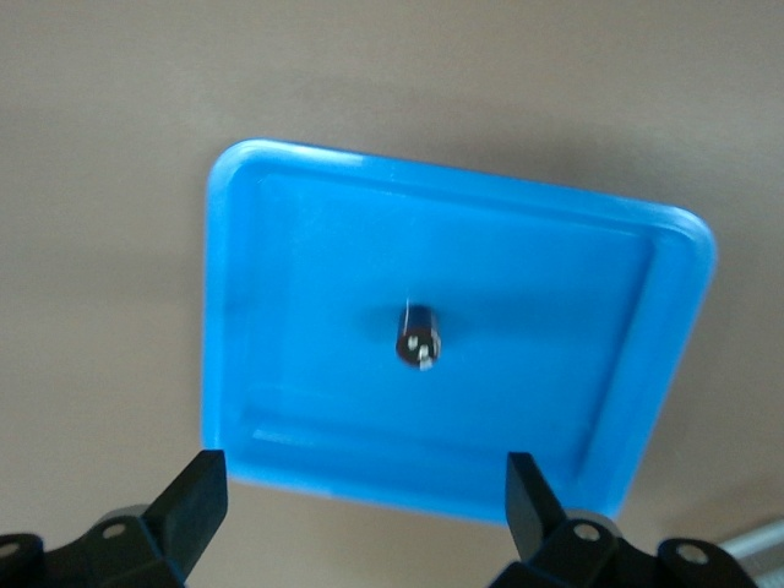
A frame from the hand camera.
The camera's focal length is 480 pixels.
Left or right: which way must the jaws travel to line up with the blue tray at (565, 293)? In the photo, the blue tray is found to the right of the gripper.
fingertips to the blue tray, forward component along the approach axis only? Only counting the approach direction, the blue tray is forward of the fingertip plane by 7.4 in.
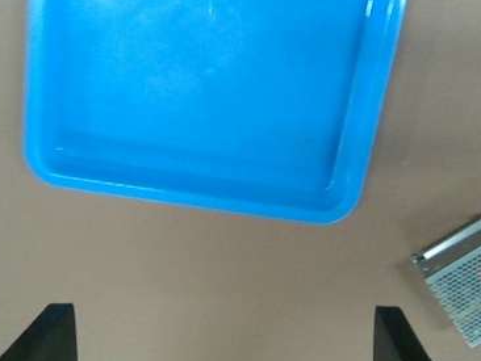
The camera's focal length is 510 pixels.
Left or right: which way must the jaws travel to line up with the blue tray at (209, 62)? In the photo, the blue tray is found to the left of the gripper.
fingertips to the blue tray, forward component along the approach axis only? Only counting the approach direction, the blue tray is forward of the fingertip plane by 13.5 in.
